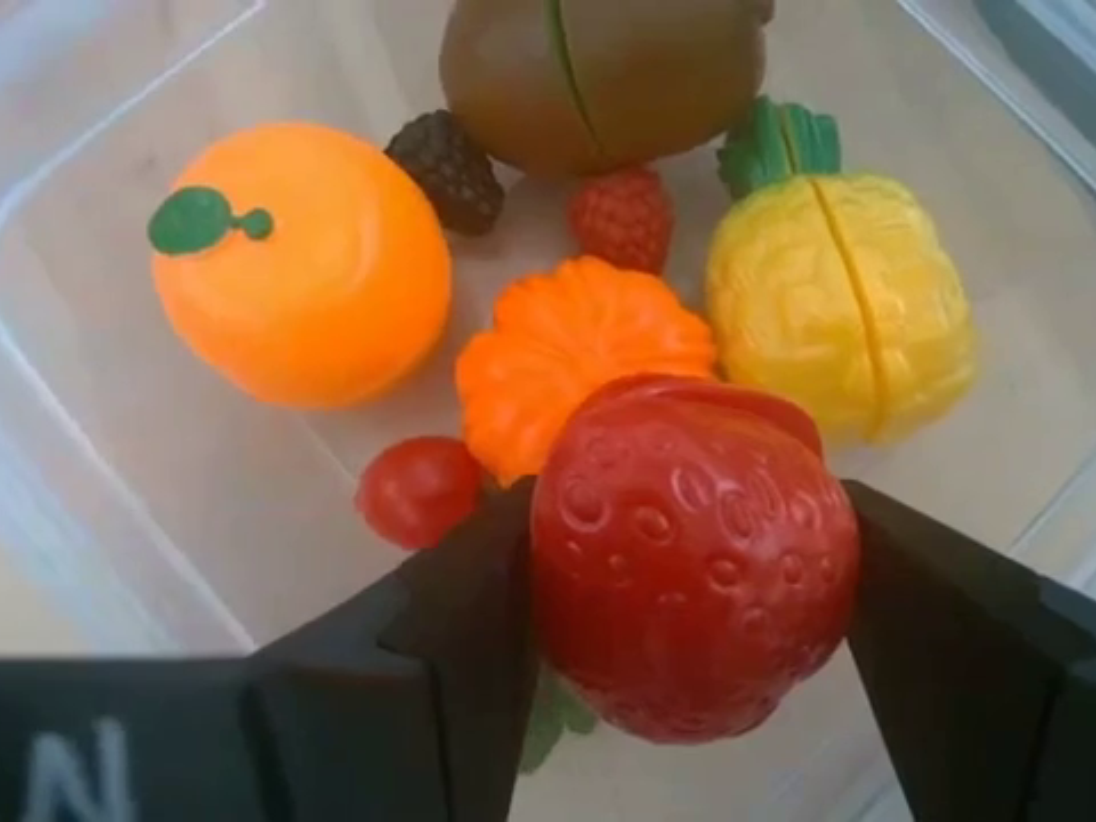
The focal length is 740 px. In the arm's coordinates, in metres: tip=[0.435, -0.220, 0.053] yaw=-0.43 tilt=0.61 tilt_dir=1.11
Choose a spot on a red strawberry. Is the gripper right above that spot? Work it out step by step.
Red strawberry: at (688, 560)
Where the gripper would land: (691, 530)
Gap right in the image ~ -0.003 m
Gap up in the image ~ -0.006 m
Image right, in the arm's axes = (cos(yaw), sin(yaw)) = (cos(-0.43), sin(-0.43)) = (0.909, -0.417)
Image up, in the arm's axes = (-sin(yaw), cos(yaw)) = (0.417, 0.909)
Move = gap right * image right + gap up * image up = -0.003 * (0.909, -0.417) + (-0.006) * (0.417, 0.909) = (-0.005, -0.004) m
Goal = tip + move = (0.435, -0.220) + (-0.005, -0.004) = (0.430, -0.224) m
Distance to move = sqrt((-0.005)**2 + (-0.004)**2) = 0.006 m
Lined up (within 0.02 m)? 0.006 < 0.02, so yes
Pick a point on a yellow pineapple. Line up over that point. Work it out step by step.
Yellow pineapple: at (839, 297)
Where the gripper would land: (691, 530)
Gap right in the image ~ 0.030 m
Gap up in the image ~ 0.043 m
Image right, in the arm's axes = (cos(yaw), sin(yaw)) = (cos(-0.43), sin(-0.43)) = (0.909, -0.417)
Image up, in the arm's axes = (-sin(yaw), cos(yaw)) = (0.417, 0.909)
Move = gap right * image right + gap up * image up = 0.030 * (0.909, -0.417) + 0.043 * (0.417, 0.909) = (0.045, 0.027) m
Goal = tip + move = (0.435, -0.220) + (0.045, 0.027) = (0.480, -0.193) m
Distance to move = sqrt(0.045**2 + 0.027**2) = 0.052 m
Lined up before moving (within 0.02 m)? 0.052 >= 0.02, so no
